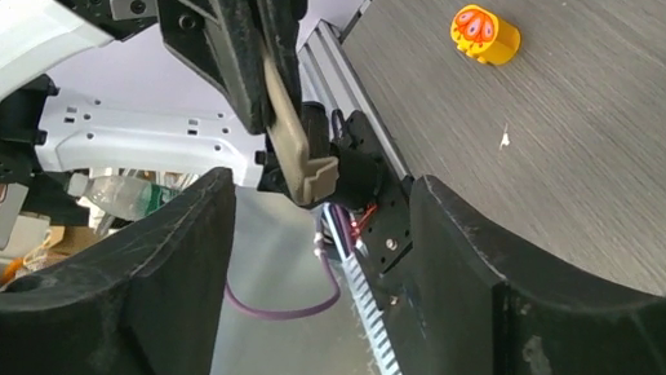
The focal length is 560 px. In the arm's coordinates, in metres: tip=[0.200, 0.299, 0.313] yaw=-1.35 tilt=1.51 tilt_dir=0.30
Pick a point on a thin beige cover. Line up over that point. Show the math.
Thin beige cover: at (291, 127)
Spot straight below the gripper: (322, 177)
Gap right in the picture ≈ -0.001 m
Gap up in the picture ≈ 0.014 m
Picture right, in the arm's axes = (cos(yaw), sin(yaw)) = (cos(-1.35), sin(-1.35)) = (0.219, -0.976)
Picture up, in the arm's axes = (-sin(yaw), cos(yaw)) = (0.976, 0.219)
Move = gap right * picture right + gap up * picture up = -0.001 * (0.219, -0.976) + 0.014 * (0.976, 0.219) = (0.013, 0.004) m
Target = tip + move = (0.200, 0.299) + (0.013, 0.004) = (0.213, 0.303) m
Distance to move = sqrt(0.013^2 + 0.004^2) = 0.014 m
Lined up before the move (within 0.02 m)? 0.014 < 0.02, so yes
